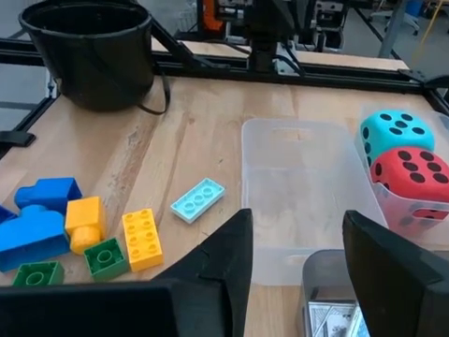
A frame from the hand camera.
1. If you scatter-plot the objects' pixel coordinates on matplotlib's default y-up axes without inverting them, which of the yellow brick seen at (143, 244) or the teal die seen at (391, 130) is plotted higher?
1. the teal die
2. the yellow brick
2.
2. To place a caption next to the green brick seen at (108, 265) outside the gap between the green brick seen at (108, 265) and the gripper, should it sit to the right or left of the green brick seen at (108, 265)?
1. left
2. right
1.
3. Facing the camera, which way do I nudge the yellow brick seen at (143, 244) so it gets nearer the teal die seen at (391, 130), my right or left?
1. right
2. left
2.
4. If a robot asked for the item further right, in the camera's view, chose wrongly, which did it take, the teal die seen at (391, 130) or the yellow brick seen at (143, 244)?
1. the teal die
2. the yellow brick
2.
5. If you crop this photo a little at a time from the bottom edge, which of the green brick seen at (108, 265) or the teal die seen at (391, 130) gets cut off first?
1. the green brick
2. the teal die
1.
